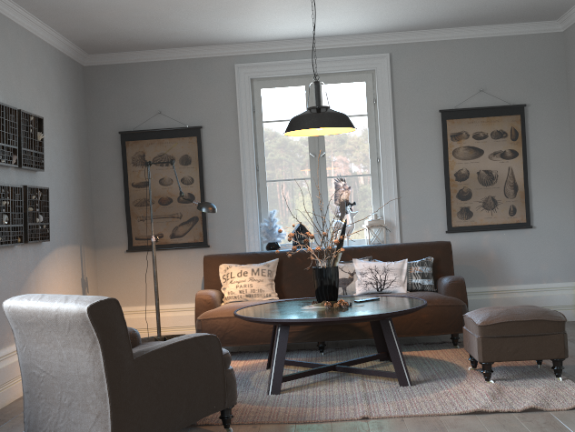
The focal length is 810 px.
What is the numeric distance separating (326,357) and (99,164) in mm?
2993

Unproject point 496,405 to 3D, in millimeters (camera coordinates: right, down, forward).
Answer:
(1128, 1021, 4339)

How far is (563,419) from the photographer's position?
13.3ft

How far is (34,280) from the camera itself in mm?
5963

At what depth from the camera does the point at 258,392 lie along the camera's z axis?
505 cm

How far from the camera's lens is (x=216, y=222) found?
7.57 meters

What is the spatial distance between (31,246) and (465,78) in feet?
13.6

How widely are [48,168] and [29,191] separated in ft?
2.29

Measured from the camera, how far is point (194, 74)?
24.9ft

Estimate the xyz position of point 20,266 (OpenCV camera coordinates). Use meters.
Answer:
(-1.90, 0.36, 5.69)

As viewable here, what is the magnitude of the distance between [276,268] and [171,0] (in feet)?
7.69

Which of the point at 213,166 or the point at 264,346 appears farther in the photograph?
the point at 213,166

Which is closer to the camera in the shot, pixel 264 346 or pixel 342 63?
pixel 264 346

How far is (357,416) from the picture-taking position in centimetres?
432

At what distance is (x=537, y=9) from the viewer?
691cm

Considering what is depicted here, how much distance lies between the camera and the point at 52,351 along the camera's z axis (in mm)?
3813

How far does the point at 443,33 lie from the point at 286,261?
2.57 meters

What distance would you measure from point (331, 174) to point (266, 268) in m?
1.29

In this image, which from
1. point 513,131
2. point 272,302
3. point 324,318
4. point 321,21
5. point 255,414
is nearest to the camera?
point 255,414

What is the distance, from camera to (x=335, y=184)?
757 centimetres

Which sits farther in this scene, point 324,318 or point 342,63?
point 342,63

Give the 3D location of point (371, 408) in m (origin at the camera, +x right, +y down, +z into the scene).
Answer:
(0.47, 1.07, 4.47)

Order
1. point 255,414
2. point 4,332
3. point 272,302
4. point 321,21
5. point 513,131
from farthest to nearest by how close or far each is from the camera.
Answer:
1. point 513,131
2. point 321,21
3. point 272,302
4. point 4,332
5. point 255,414
